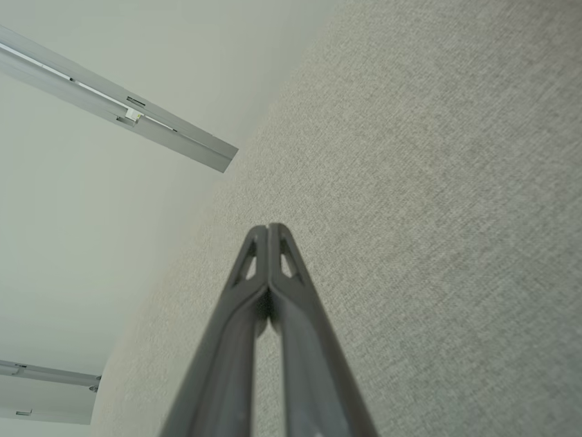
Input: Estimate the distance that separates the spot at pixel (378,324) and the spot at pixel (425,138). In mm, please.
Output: ~97 mm
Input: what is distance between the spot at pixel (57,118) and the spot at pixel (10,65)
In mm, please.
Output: Roughly 117 mm in a straight line.
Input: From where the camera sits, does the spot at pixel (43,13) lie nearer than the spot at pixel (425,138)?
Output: No
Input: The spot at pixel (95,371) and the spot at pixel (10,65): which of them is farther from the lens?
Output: It would be the spot at pixel (95,371).
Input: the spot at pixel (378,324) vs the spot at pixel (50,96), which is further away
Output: Farther: the spot at pixel (50,96)
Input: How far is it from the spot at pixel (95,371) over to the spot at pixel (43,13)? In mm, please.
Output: Straight line: 1151 mm.
